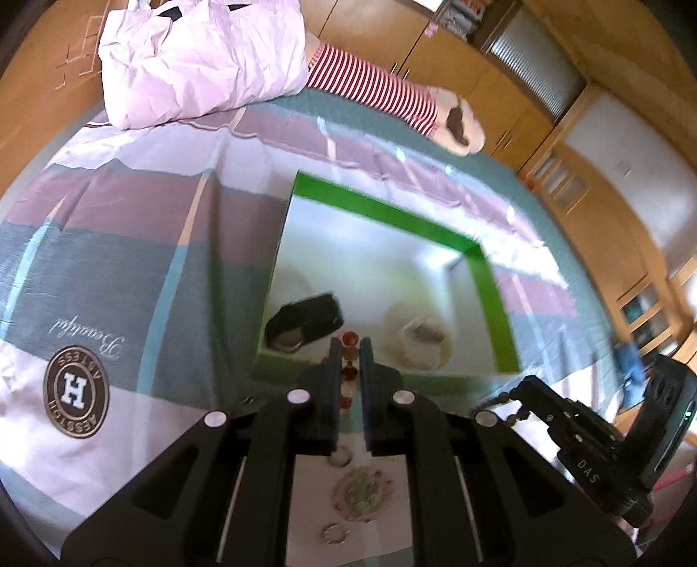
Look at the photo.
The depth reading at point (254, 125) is 43.7 cm.
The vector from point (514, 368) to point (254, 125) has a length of 57.6 cm.
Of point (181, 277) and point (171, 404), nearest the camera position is point (171, 404).
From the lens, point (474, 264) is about 36.0 cm away.
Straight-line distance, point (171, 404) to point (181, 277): 12.1 cm.
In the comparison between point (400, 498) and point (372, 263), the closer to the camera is point (400, 498).
